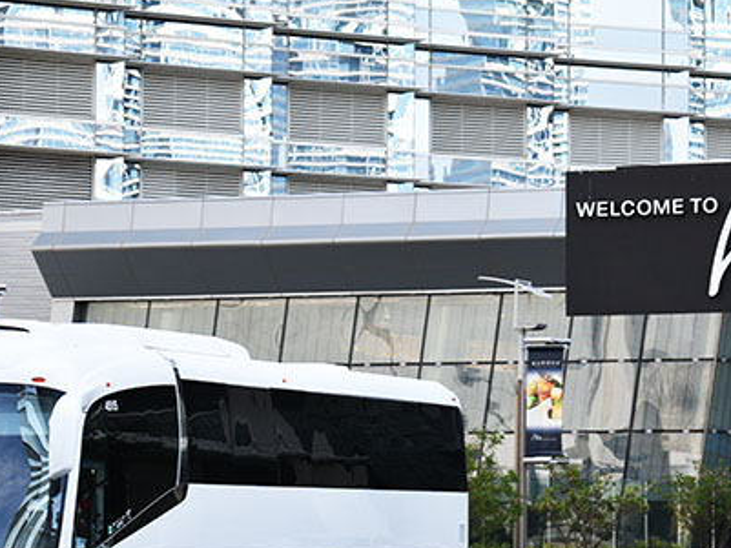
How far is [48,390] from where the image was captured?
931 inches

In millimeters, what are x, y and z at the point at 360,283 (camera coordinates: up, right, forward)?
(-243, -143, 67902)

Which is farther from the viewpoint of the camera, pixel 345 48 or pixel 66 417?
pixel 345 48

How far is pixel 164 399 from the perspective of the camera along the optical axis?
82.3ft

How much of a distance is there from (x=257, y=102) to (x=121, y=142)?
4.61 metres

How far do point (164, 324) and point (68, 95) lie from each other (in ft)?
22.5

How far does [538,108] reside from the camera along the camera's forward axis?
78.1 m

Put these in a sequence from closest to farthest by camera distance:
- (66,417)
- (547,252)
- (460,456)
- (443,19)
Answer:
1. (66,417)
2. (460,456)
3. (547,252)
4. (443,19)

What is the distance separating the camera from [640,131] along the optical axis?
79.7m

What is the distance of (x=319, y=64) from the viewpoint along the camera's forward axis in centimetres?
7480

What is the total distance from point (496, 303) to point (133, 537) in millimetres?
43274

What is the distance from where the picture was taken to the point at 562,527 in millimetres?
60566

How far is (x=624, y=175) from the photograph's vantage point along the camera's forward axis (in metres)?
32.2

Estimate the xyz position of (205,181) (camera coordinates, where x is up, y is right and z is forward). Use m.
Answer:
(2.67, -4.60, 73.87)

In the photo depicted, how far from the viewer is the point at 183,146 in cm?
7267

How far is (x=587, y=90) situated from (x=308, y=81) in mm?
9401

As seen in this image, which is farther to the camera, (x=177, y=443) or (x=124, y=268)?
(x=124, y=268)

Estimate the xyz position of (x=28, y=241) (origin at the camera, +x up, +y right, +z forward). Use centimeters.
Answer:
(86, -893, 6828)

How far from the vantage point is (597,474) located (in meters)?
66.7

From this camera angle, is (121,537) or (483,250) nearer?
(121,537)

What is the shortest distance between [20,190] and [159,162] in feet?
14.5

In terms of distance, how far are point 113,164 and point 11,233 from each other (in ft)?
15.5

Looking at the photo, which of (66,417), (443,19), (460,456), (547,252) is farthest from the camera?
(443,19)
